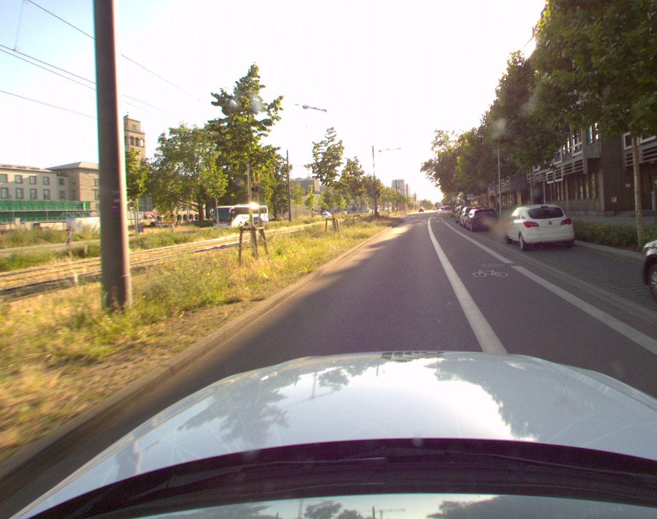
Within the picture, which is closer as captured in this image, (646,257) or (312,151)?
(646,257)

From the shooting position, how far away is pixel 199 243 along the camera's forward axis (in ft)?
85.5

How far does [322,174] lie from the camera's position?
871 inches

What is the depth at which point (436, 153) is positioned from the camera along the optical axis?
70401 mm

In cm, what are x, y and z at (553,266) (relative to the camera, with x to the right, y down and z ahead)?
(556, 23, 872)

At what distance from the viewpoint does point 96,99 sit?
6.33 metres

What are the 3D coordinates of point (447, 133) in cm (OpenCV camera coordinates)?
(2391, -2475, 7180)

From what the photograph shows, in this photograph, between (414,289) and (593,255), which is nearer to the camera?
(414,289)

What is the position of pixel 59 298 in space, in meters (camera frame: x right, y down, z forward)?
(-5.03, 0.65, 8.82)

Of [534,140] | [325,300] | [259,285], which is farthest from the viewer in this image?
[534,140]

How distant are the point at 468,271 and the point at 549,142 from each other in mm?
12838

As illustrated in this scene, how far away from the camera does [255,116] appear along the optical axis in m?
10.7

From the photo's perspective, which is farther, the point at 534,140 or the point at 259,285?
the point at 534,140

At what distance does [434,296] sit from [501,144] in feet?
53.0

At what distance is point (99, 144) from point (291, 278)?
4.24 m

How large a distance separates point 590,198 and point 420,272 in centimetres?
2453

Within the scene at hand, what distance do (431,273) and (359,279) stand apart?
175cm

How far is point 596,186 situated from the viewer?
80.0ft

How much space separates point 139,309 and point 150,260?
10823 millimetres

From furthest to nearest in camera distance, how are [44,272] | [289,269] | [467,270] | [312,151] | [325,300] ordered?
[312,151] → [44,272] → [289,269] → [467,270] → [325,300]

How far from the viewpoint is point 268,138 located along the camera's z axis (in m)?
11.6

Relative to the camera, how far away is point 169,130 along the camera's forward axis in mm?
82259

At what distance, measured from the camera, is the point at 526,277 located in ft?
25.9
